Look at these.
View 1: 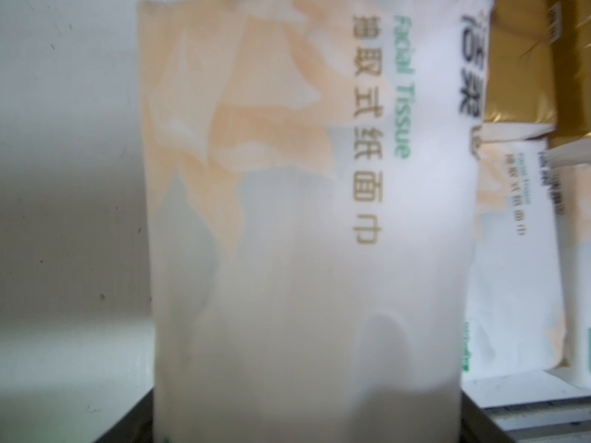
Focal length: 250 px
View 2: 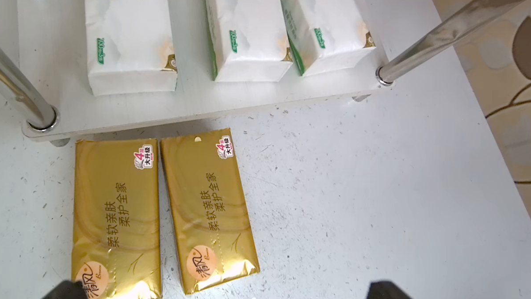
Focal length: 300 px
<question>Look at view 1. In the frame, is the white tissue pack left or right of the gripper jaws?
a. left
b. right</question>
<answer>b</answer>
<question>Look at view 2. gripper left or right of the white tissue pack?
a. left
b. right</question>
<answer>b</answer>
